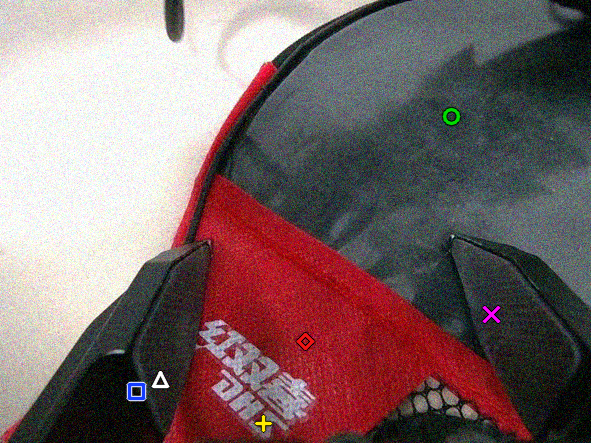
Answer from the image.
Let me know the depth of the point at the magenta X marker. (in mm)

Around 79 mm.

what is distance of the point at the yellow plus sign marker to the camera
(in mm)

About 85 mm from the camera.

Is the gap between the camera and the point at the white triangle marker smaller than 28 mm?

No

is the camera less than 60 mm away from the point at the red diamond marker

No

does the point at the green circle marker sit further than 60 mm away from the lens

Yes

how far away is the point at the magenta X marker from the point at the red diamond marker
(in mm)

About 44 mm.

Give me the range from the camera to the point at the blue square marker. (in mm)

It's about 62 mm away.

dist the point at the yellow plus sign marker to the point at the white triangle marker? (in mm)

They're about 31 mm apart.

